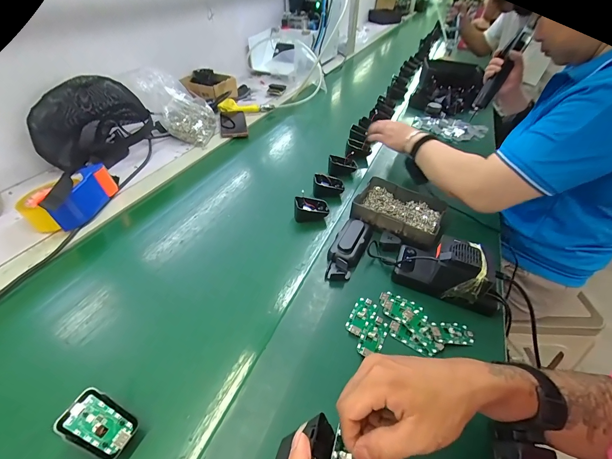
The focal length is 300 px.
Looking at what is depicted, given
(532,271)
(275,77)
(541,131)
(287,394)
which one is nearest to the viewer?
(287,394)

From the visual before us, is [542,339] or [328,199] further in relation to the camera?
[542,339]

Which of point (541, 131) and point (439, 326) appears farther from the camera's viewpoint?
point (541, 131)

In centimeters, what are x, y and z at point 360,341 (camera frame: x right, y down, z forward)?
(7.4, 15.1, 40.4)

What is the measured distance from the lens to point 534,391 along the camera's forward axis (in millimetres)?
271

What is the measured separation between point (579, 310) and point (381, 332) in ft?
2.113

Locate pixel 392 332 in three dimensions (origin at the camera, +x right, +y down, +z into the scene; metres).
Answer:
(0.121, 0.143, 0.418)

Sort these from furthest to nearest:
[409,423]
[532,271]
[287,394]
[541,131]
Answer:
[532,271] → [541,131] → [287,394] → [409,423]

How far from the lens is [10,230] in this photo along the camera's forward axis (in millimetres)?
545

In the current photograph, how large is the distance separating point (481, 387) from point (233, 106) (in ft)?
3.166

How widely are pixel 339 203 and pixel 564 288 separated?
49.8cm

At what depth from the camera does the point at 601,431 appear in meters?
0.290

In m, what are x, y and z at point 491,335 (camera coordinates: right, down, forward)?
(0.264, 0.151, 0.429)

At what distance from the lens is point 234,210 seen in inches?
22.53

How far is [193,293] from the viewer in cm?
53.0

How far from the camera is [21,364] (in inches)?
15.26

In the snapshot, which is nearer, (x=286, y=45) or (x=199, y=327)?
(x=199, y=327)

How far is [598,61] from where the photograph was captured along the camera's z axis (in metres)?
0.510

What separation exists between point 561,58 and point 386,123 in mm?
354

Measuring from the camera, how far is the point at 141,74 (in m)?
0.740

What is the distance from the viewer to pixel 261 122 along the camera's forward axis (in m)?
1.031

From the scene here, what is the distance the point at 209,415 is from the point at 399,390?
226 mm

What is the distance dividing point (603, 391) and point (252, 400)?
1.194 ft
